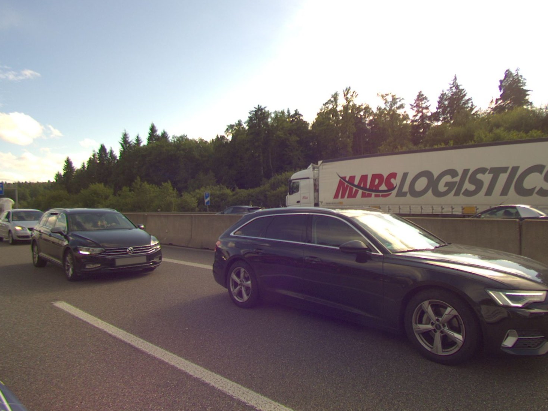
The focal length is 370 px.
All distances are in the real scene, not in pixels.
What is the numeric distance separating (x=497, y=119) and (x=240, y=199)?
1574 inches

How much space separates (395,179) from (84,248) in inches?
610

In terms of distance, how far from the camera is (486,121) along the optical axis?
59146mm

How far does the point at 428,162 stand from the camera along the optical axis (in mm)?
18011

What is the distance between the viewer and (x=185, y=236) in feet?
46.2

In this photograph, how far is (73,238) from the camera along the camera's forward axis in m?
7.97

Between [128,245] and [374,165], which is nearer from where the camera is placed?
[128,245]

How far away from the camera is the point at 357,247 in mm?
5152

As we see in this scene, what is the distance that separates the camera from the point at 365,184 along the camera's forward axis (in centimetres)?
2049

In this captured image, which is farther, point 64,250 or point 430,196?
point 430,196

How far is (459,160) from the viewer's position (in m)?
17.0

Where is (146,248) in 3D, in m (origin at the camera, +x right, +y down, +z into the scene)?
(-2.67, 0.87, 8.02)

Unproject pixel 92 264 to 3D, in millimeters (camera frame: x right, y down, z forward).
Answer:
(-3543, 1116, 7530)

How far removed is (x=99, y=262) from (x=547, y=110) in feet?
189

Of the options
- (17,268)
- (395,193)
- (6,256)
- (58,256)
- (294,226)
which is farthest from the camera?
(395,193)

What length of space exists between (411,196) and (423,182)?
947 millimetres

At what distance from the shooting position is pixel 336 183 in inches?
861

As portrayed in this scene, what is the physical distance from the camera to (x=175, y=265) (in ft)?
32.3

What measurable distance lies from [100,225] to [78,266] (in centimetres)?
198

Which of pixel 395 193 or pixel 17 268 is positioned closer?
pixel 17 268

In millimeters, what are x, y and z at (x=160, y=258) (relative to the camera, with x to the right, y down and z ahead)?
(-2385, 1089, 8019)

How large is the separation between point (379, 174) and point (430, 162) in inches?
112

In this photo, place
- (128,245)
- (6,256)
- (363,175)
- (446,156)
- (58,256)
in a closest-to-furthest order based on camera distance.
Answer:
1. (128,245)
2. (58,256)
3. (6,256)
4. (446,156)
5. (363,175)
